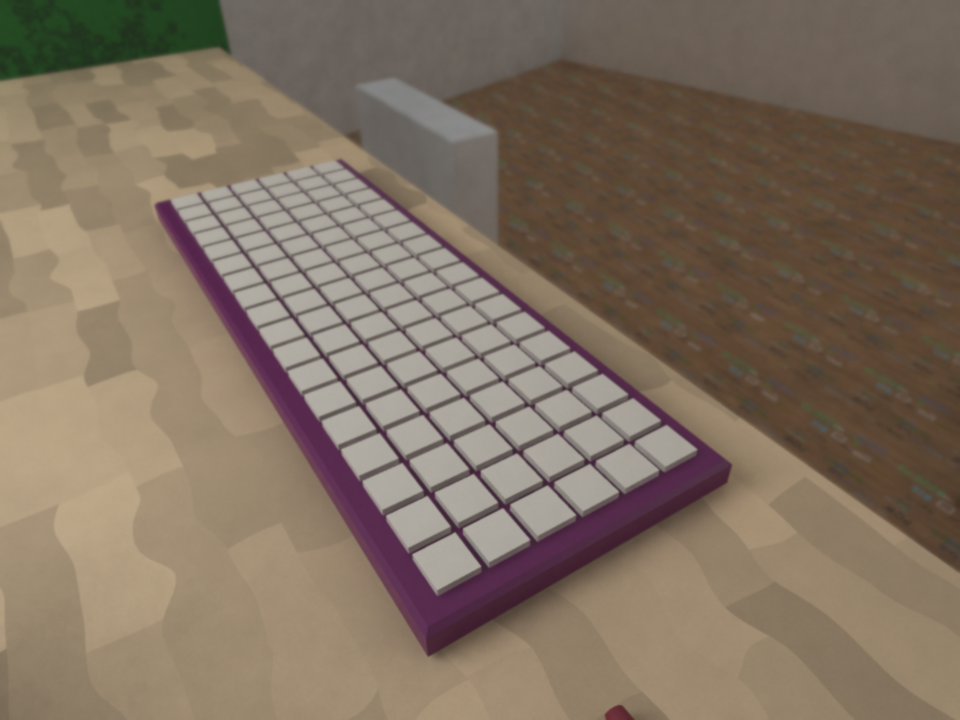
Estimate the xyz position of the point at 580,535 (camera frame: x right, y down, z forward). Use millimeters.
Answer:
(34, 59, 237)

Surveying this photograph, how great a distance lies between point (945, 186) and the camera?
8.046ft

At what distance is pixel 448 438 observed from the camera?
0.902 ft

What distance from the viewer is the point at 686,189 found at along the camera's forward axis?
2465mm

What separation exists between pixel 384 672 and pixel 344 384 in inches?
4.91

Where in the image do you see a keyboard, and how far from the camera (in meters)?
(431, 397), 0.291 meters

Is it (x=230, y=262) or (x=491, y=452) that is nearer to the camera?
(x=491, y=452)

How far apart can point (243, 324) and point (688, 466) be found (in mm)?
213

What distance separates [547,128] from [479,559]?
293.4cm

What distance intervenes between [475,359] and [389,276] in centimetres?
8.2

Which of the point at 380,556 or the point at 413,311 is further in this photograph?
the point at 413,311

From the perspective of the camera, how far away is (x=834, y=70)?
293.2 cm

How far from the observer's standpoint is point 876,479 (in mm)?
1389

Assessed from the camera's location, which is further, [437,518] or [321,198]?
[321,198]

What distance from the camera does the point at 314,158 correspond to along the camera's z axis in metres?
0.54

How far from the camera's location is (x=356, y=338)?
32.4 centimetres

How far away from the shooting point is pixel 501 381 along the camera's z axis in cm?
30.3

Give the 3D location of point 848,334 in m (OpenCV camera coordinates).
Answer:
(0.918, -0.064, 1.773)
